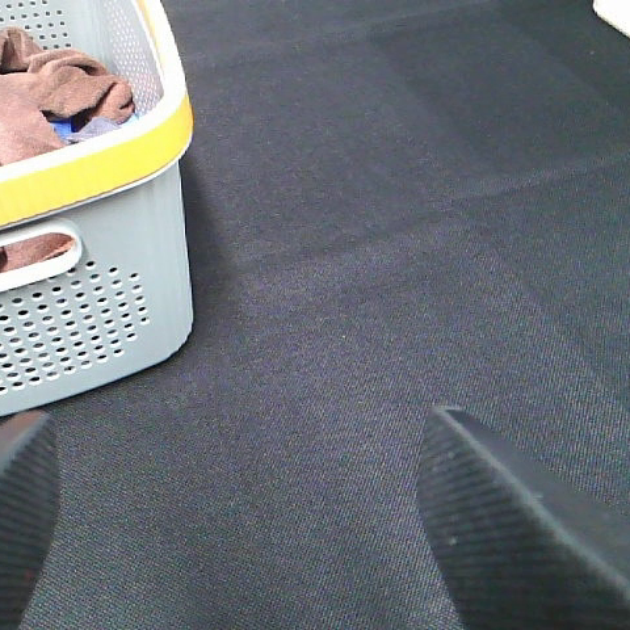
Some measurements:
Is the separation between the basket at (42,343) and the tool tip below 20 inches?
Answer: yep
